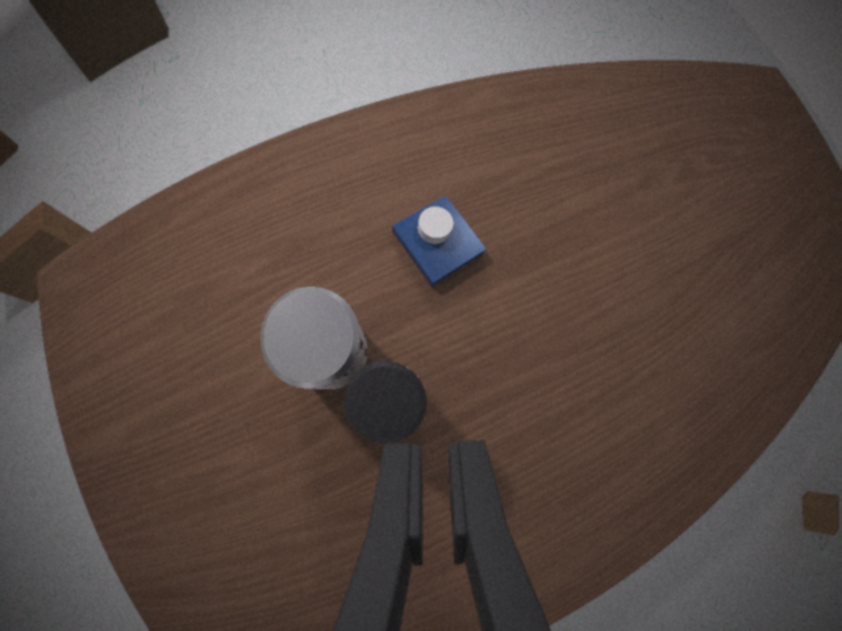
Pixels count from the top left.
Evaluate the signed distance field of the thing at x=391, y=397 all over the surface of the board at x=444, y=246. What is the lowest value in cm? 9
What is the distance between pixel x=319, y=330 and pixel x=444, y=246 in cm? 17
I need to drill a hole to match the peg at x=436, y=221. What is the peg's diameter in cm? 3
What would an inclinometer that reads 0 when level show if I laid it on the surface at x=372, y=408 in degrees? 0
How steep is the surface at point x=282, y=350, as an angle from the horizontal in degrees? 0
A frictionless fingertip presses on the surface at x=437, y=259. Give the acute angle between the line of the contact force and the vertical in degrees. 0
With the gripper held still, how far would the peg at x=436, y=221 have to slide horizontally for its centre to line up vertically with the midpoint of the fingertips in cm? 19
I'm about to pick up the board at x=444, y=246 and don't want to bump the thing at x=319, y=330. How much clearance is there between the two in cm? 8
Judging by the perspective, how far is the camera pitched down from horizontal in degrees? 78
